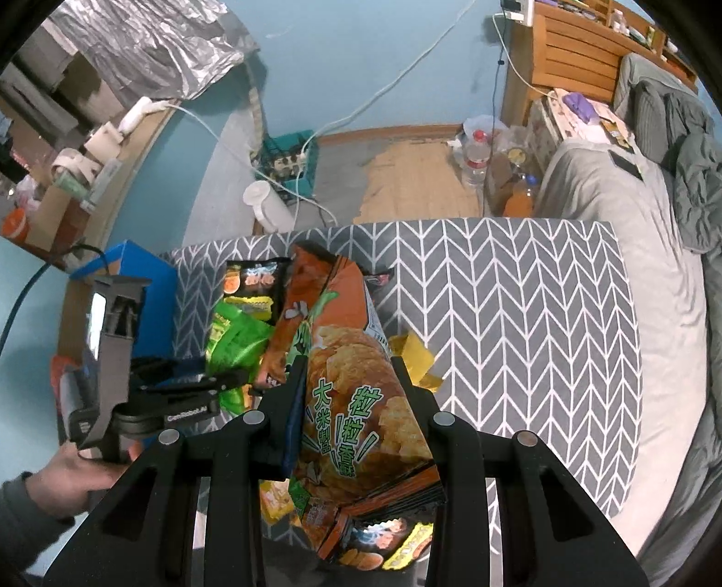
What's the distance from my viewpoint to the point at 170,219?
67.9 centimeters.

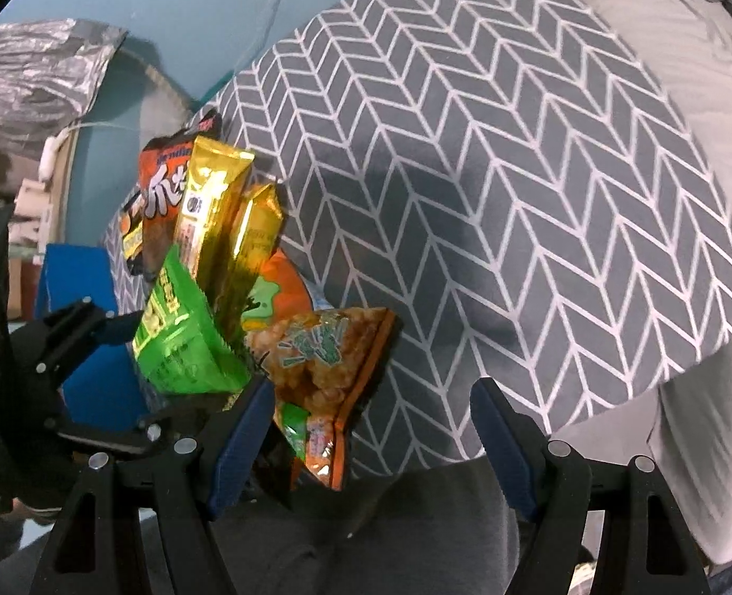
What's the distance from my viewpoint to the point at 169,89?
87.7 centimeters.

